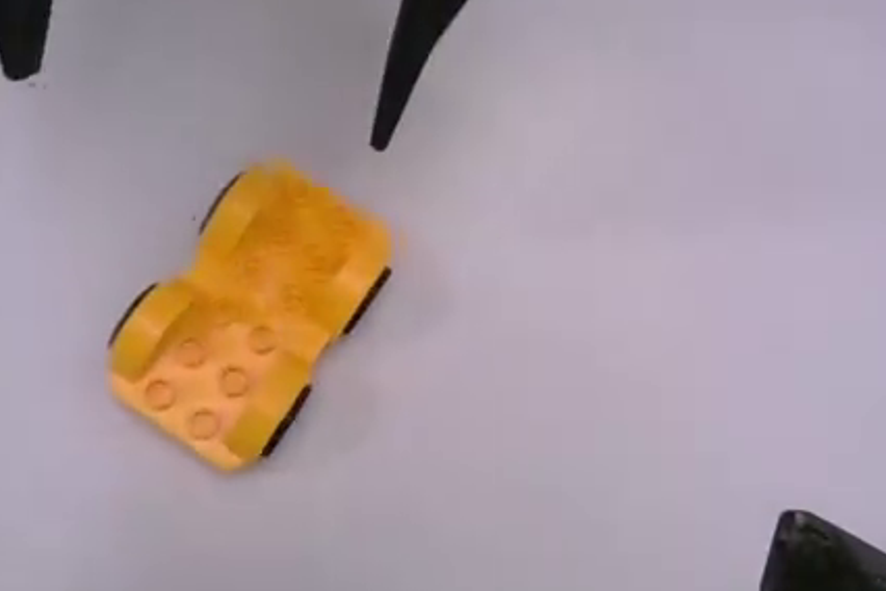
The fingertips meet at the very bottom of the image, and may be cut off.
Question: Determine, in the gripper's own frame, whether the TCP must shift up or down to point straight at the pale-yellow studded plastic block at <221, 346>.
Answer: Down

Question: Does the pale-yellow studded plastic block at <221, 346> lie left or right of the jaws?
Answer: Left

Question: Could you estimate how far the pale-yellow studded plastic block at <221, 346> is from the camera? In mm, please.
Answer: 254 millimetres

